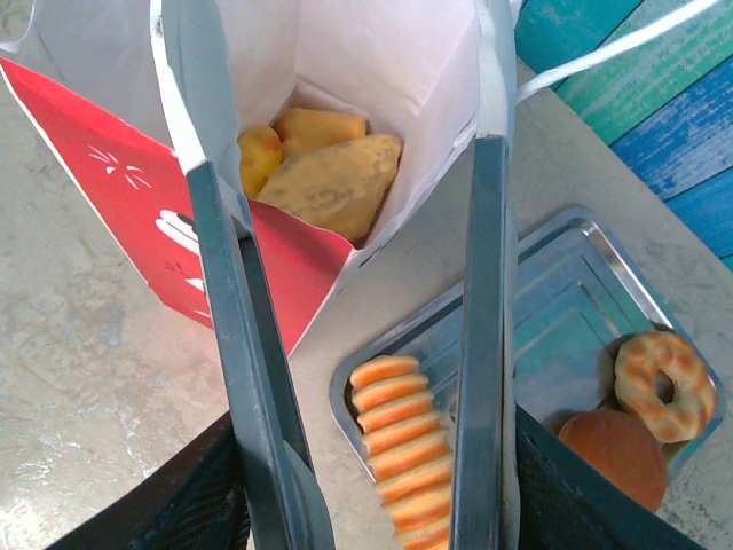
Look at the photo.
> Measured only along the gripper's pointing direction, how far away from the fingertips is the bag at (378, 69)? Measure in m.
0.289 m
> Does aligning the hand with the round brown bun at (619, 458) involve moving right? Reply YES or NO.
YES
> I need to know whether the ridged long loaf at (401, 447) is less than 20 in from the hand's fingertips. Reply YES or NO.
YES
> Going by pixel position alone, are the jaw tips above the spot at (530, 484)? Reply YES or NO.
YES
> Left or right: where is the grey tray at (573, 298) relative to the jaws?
right
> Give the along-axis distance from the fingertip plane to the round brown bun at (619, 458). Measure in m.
0.183 m
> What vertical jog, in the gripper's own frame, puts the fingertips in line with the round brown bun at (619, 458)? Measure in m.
down: 0.228 m
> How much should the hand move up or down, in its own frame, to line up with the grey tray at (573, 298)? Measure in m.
down: 0.161 m
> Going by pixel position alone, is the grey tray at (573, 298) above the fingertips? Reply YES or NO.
YES
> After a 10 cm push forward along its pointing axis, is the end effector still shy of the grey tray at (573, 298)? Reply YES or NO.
YES
